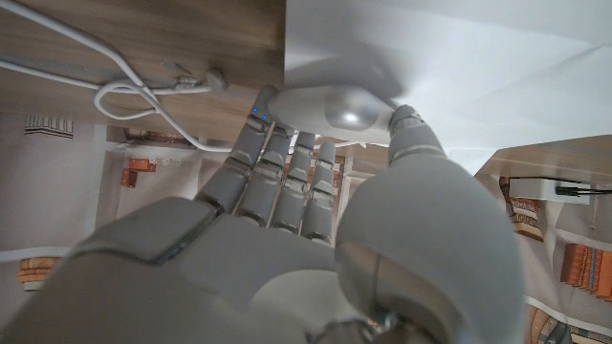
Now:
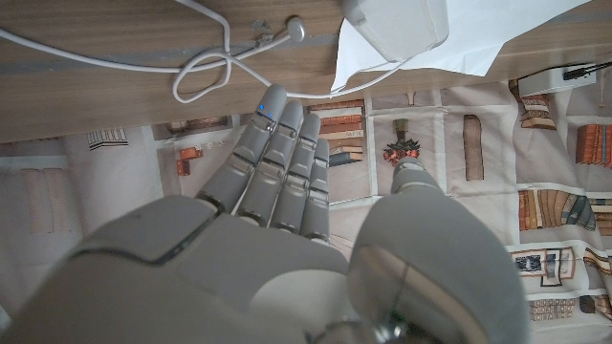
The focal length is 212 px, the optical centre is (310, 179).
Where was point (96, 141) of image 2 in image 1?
[34, 126]
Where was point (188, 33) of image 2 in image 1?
[76, 52]
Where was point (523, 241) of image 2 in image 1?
out of view
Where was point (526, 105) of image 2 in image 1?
[515, 207]
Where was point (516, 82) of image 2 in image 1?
[508, 180]
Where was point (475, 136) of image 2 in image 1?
hidden
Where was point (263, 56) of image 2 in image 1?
[200, 97]
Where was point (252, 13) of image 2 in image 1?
[154, 52]
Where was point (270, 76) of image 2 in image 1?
[221, 116]
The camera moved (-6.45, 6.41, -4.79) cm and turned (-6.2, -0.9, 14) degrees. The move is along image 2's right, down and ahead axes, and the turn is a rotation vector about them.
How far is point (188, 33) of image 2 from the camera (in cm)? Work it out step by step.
Match in image 1: (76, 52)
Lens distortion: small, but non-square pixels can throw off triangulation
Depth ~ 18.5 cm
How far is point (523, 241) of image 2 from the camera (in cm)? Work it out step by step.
Match in image 1: out of view, so can't triangulate
Depth ~ 59.1 cm
